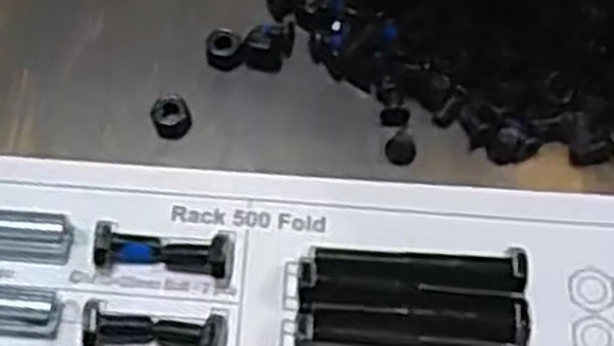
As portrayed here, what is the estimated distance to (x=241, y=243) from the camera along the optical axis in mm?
372

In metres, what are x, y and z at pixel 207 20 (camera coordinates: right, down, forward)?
(-0.046, -0.070, 0.419)

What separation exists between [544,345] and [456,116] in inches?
3.88

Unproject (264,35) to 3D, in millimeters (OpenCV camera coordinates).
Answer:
(-19, -61, 405)

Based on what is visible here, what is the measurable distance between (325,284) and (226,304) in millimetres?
39

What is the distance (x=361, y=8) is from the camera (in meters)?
0.398

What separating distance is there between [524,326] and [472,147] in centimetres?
7.8

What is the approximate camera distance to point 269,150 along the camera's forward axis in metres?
0.395

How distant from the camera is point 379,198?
386mm

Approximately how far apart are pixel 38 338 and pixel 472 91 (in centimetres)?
20.2

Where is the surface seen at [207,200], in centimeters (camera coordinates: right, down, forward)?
(-4.1, 1.1, 38.0)

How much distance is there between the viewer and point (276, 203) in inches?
14.99

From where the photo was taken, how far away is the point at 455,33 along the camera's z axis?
39.0 cm

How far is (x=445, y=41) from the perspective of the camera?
1.281ft

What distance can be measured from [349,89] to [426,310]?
0.336 ft

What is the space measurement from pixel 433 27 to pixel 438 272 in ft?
0.334

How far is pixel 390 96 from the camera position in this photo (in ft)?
1.306

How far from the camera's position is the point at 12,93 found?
0.397m
